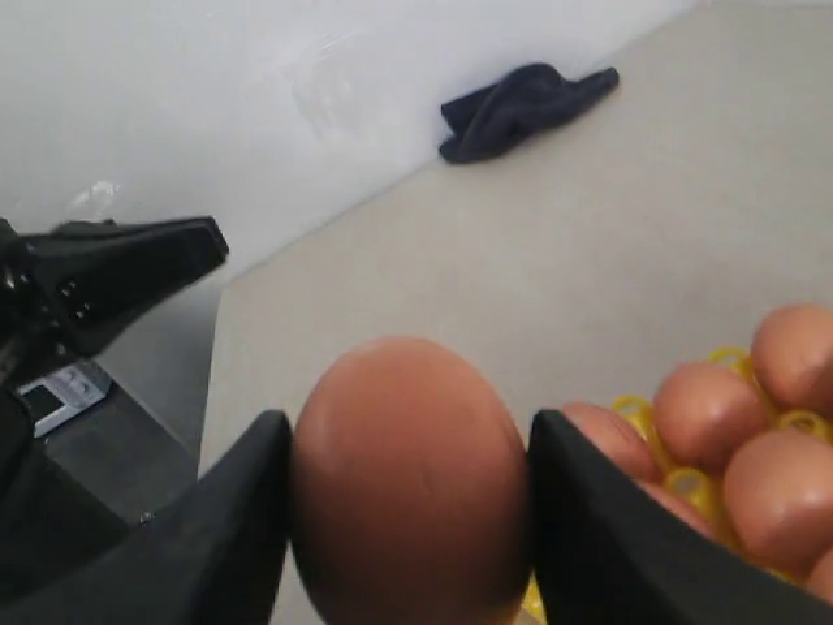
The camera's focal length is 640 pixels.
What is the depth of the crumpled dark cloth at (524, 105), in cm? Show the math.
Real size ≈ 7.6 cm
Endpoints: (509, 73), (538, 133)
Size in the image = √((538 - 509)² + (133 - 73)²) = 67 px
Distance = focal length × real size / size in the image = 640 × 7.6 / 67 = 72.6 cm
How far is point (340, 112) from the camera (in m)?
0.719
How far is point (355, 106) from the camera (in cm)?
72.0
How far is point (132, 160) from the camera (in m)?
0.695
